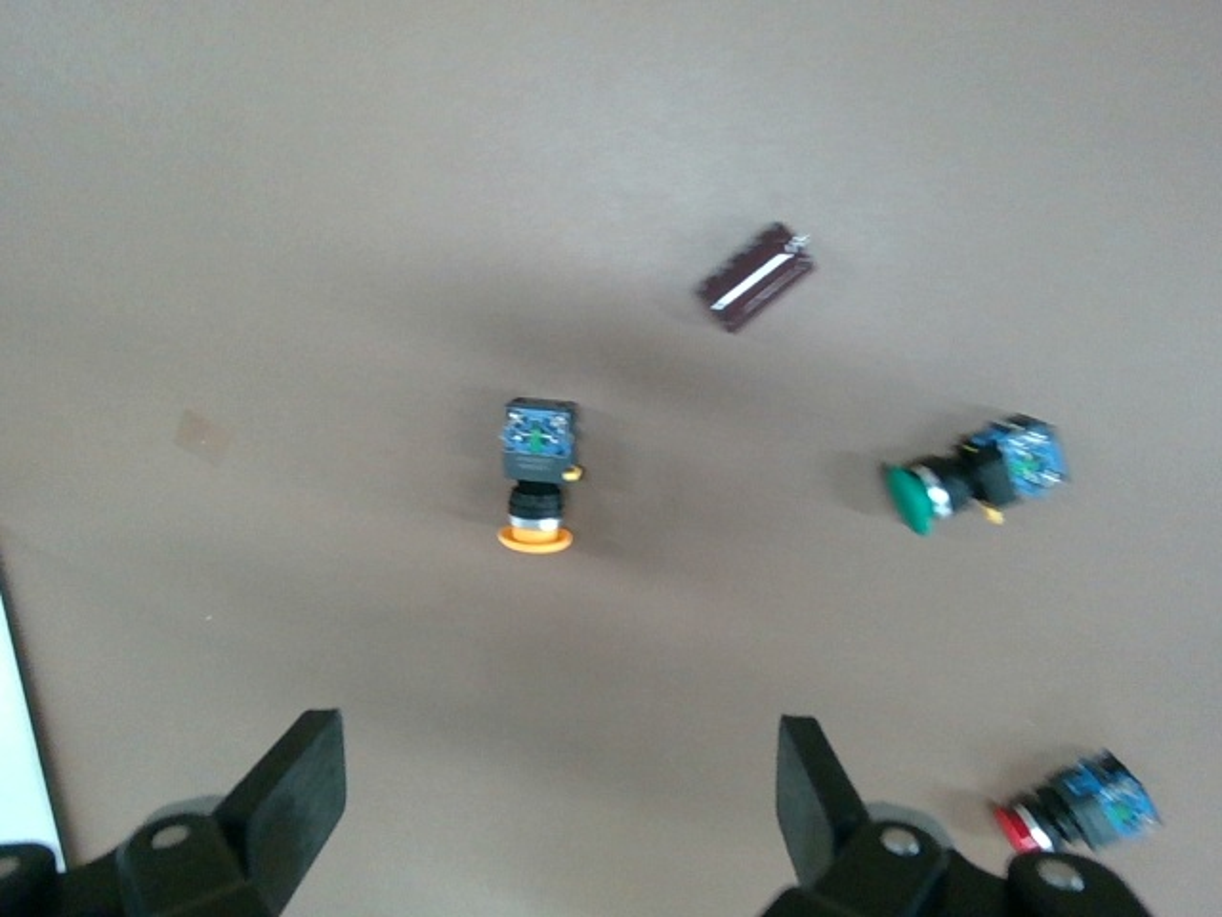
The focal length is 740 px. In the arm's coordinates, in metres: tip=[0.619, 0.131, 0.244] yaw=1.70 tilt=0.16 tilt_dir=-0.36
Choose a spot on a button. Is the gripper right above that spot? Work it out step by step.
Button: at (537, 484)
Going straight down, the gripper lands at: (626, 454)
Offset right in the image ≈ -0.046 m
Offset up in the image ≈ -0.011 m
Image right, in the arm's axes = (cos(yaw), sin(yaw)) = (cos(1.70), sin(1.70)) = (-0.129, 0.992)
Image up, in the arm's axes = (-sin(yaw), cos(yaw)) = (-0.992, -0.129)
Move = offset right × image right + offset up × image up = -0.046 × (-0.129, 0.992) + (-0.011) × (-0.992, -0.129) = (0.017, -0.044) m
Target = tip + move = (0.619, 0.131) + (0.017, -0.044) = (0.636, 0.087) m
Length of the move = √(0.017² + (-0.044)²) = 0.047 m
Lined up (within 0.02 m)? 0.047 ≥ 0.02, so no
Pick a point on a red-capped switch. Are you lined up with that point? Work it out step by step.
Red-capped switch: at (1070, 812)
Going straight down, the gripper lands at: (626, 454)
Offset right in the image ≈ 0.258 m
Offset up in the image ≈ -0.209 m
Image right, in the arm's axes = (cos(yaw), sin(yaw)) = (cos(1.70), sin(1.70)) = (-0.129, 0.992)
Image up, in the arm's axes = (-sin(yaw), cos(yaw)) = (-0.992, -0.129)
Move = offset right × image right + offset up × image up = 0.258 × (-0.129, 0.992) + (-0.209) × (-0.992, -0.129) = (0.174, 0.283) m
Target = tip + move = (0.619, 0.131) + (0.174, 0.283) = (0.793, 0.414) m
Length of the move = √(0.174² + 0.283²) = 0.332 m
Lined up (within 0.02 m)? 0.332 ≥ 0.02, so no
